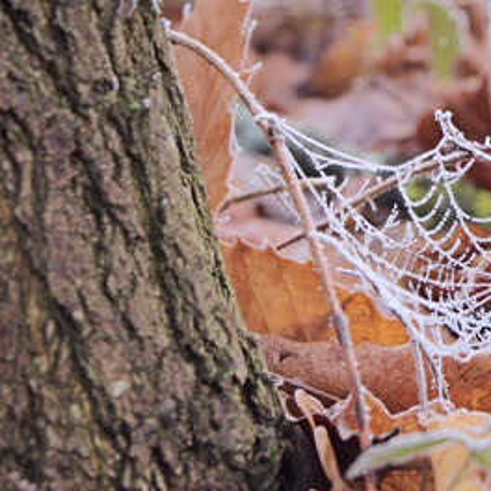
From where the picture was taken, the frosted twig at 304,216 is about 0.506 m away.
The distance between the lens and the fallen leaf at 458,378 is 0.558 m.
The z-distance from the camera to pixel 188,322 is 0.493 m.
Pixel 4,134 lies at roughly 0.457 m from the camera.
